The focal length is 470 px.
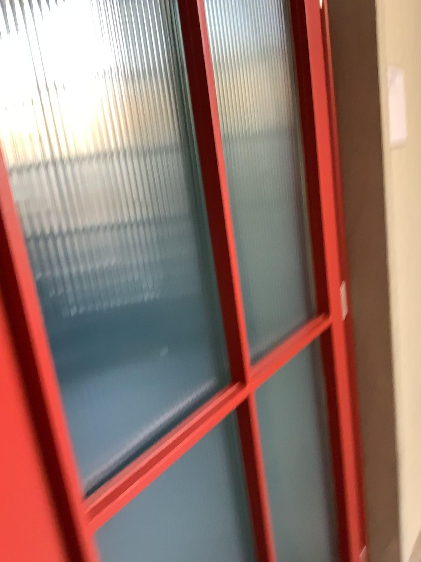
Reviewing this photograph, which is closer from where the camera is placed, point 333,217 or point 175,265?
point 175,265

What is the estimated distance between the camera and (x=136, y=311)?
2.33 ft

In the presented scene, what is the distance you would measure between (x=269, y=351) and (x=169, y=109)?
0.53 m

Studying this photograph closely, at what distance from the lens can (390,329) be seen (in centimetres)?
135

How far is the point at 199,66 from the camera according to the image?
731 mm

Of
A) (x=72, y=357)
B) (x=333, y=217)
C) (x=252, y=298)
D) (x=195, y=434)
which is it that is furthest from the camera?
(x=252, y=298)

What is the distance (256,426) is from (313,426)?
451mm

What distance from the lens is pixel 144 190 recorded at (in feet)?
2.37

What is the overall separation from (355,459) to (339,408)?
0.28 meters

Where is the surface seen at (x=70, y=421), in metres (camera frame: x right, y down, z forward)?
(-0.18, 0.19, 0.62)

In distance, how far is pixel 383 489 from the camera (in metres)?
1.46

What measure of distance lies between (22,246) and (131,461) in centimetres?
36

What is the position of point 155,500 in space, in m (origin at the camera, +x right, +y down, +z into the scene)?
(-0.09, 0.35, 0.74)

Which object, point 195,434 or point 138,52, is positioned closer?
point 138,52

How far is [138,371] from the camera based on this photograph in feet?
2.33

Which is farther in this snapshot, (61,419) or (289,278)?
(289,278)

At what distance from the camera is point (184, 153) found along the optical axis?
0.80 metres

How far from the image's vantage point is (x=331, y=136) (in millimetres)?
1222

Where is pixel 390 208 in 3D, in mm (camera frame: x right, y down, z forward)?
(576, -228, 1514)

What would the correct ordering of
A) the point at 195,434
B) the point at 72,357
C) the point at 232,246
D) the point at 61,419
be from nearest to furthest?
the point at 61,419
the point at 72,357
the point at 195,434
the point at 232,246

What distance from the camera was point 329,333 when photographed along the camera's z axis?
119 centimetres

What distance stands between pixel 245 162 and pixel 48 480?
1053 mm

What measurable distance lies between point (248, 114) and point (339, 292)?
1.84ft
